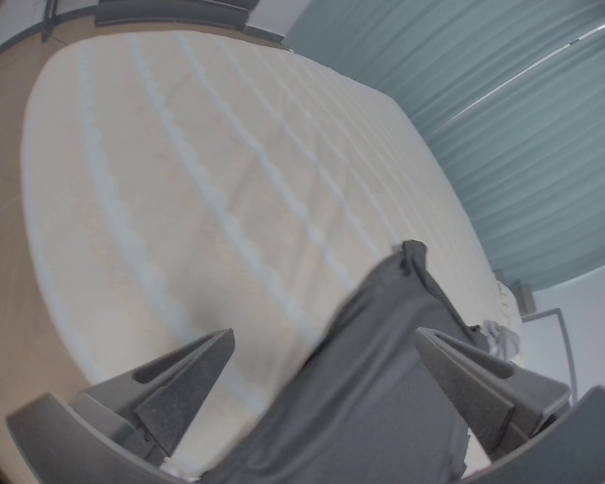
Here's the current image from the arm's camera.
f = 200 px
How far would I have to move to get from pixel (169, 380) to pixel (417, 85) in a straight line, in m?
Approximately 1.753 m.
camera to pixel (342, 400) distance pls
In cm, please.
I'd say 16.1 cm.
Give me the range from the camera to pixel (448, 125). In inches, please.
The depth is 41.5 in.
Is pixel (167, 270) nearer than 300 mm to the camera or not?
Yes
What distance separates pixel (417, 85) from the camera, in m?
1.038 m or so.
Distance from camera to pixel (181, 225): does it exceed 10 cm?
Yes
